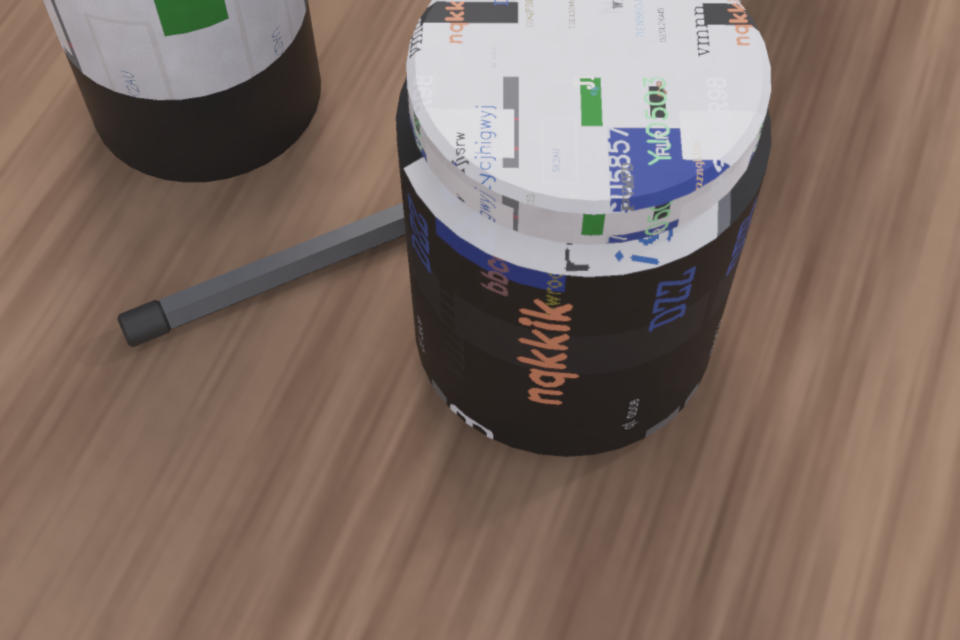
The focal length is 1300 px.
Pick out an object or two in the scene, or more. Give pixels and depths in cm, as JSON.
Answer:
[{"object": "jar", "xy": [577, 207], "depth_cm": 26.4}]

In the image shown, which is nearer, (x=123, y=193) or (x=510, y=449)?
(x=510, y=449)

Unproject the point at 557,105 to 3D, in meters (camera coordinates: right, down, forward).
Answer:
(0.016, -0.046, 0.277)

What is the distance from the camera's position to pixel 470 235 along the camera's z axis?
28.3 cm

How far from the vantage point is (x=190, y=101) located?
1.246 ft

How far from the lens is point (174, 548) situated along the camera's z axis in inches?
13.77

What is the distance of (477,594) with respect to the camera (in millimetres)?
343

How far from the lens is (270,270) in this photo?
384 millimetres

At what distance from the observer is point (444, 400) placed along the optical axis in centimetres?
36.4

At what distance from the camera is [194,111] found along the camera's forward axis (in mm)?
384

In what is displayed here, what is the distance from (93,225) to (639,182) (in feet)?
0.68

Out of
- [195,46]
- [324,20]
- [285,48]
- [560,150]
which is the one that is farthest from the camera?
[324,20]

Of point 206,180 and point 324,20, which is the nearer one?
point 206,180

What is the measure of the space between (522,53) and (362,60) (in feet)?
0.54

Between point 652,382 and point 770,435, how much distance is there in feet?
0.18

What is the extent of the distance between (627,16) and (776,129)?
147 millimetres

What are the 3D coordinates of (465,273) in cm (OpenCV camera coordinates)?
(-0.3, -1.1, 29.5)

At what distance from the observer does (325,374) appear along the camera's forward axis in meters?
0.38
